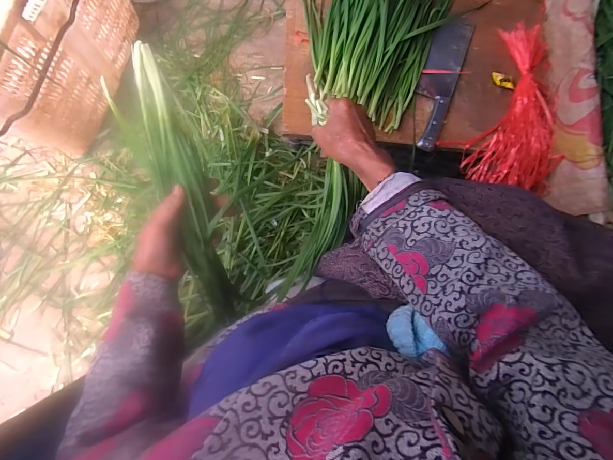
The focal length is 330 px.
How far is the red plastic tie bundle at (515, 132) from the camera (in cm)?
63.4
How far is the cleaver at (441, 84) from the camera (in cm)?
61.2
